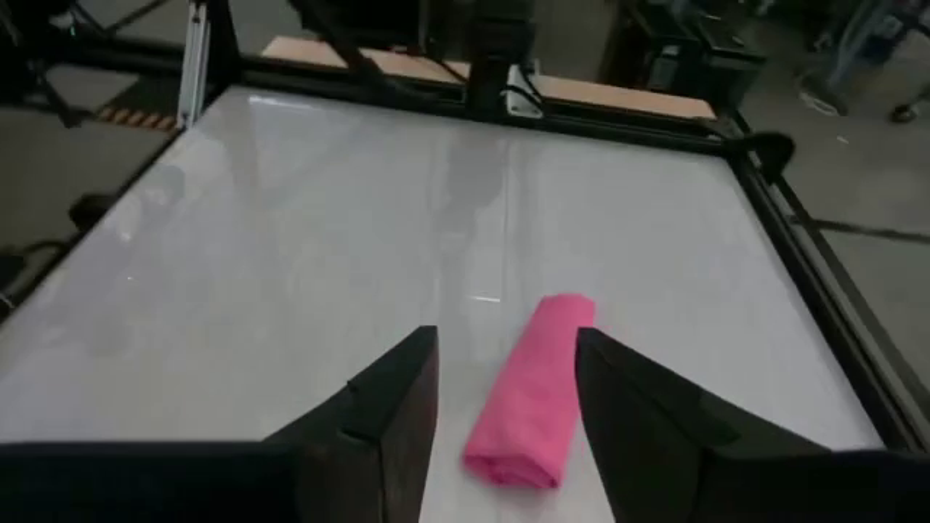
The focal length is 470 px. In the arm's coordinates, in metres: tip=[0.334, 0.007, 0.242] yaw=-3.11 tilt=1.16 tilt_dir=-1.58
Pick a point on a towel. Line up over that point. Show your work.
Towel: at (518, 445)
Where the gripper would land: below the image
Gap right in the image ≈ 0.042 m
Gap up in the image ≈ 0.073 m
Image right, in the arm's axes = (cos(yaw), sin(yaw)) = (cos(-3.11), sin(-3.11)) = (-1.000, -0.032)
Image up, in the arm's axes = (-sin(yaw), cos(yaw)) = (0.032, -1.000)
Move = gap right · image right + gap up · image up = 0.042 · (-1.000, -0.032) + 0.073 · (0.032, -1.000) = (-0.040, -0.074) m
Target = tip + move = (0.334, 0.007) + (-0.040, -0.074) = (0.294, -0.067) m
Distance to move = √((-0.040)² + (-0.074)²) = 0.084 m
Lined up before the move (within 0.02 m)? 0.084 ≥ 0.02, so no
